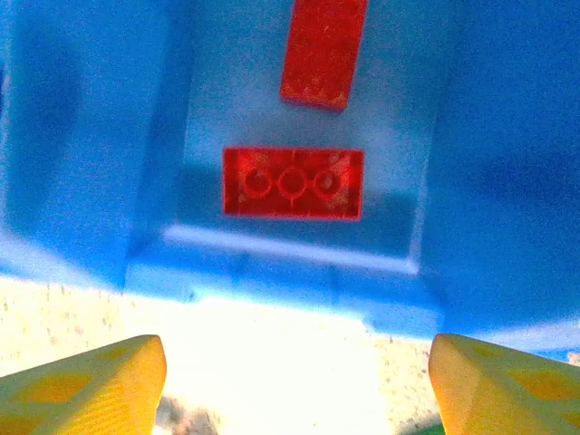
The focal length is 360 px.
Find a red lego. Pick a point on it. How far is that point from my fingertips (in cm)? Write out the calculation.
Where the fingertips would meet: pixel (296, 352), depth ≈ 9.3 cm
Red lego: pixel (286, 183), depth ≈ 16.3 cm
Forward = object depth − fingertip depth = 16.3 − 9.3 = 7.0 cm
Right of the fingertips ≈ -0.3 cm
Down from the fingertips ≈ -5.2 cm
Total distance = √(forward² + right² + down²) = √(7.0² + (-0.3)² + (-5.2)²) = 8.7 cm
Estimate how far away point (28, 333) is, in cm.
20.4
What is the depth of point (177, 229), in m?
0.185
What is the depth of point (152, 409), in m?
0.086
